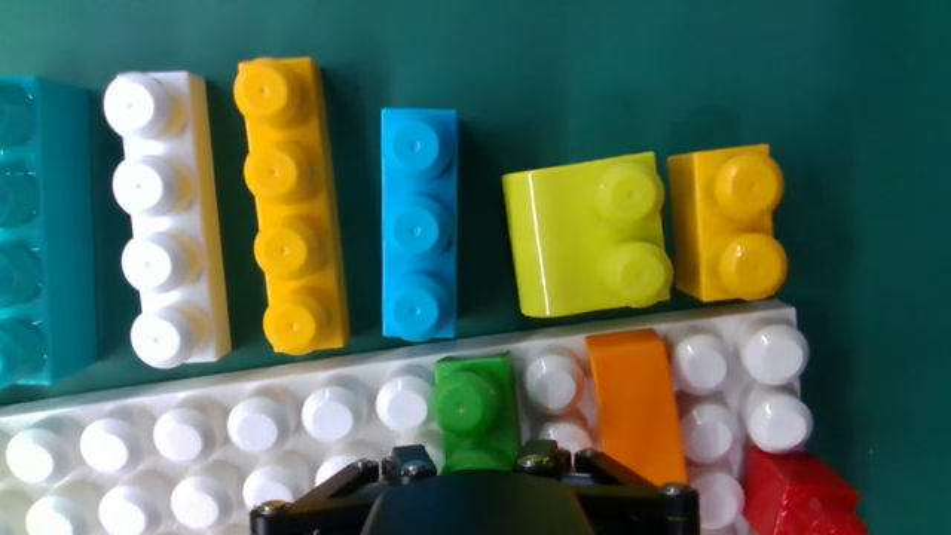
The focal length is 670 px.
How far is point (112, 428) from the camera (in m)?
0.30
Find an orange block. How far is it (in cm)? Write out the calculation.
Pixel: (642, 443)
Edges: (600, 415), (675, 403)
Span in the image = sqrt((675 - 600)^2 + (415 - 403)^2) = 76 px
Physical span ≈ 3.2 cm
Distance from the camera = focal length * physical span / span in the image = 670 * 3.2 / 76 = 28.2 cm
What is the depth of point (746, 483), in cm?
31.7
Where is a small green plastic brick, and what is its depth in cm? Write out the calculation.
Pixel: (473, 393)
Edges: (435, 417), (517, 410)
Span in the image = sqrt((517 - 435)^2 + (417 - 410)^2) = 82 px
Physical span ≈ 3.6 cm
Distance from the camera = focal length * physical span / span in the image = 670 * 3.6 / 82 = 29.4 cm
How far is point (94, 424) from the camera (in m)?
0.30
